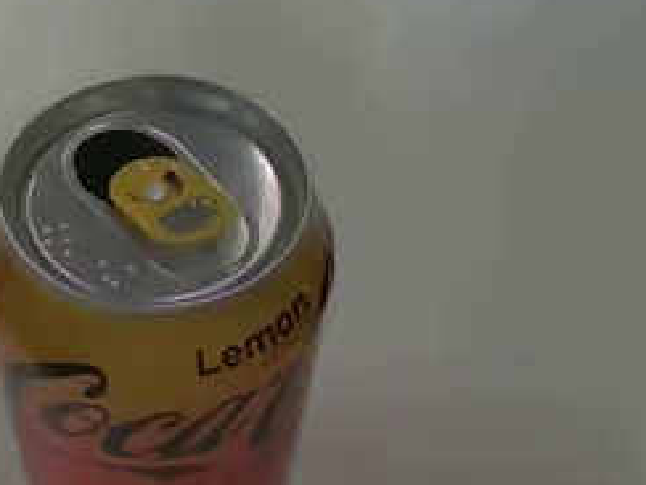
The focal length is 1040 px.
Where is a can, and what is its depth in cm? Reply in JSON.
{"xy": [154, 300], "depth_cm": 16.9}
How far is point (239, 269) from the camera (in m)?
0.174
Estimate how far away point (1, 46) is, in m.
0.384
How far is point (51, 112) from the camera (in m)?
0.192
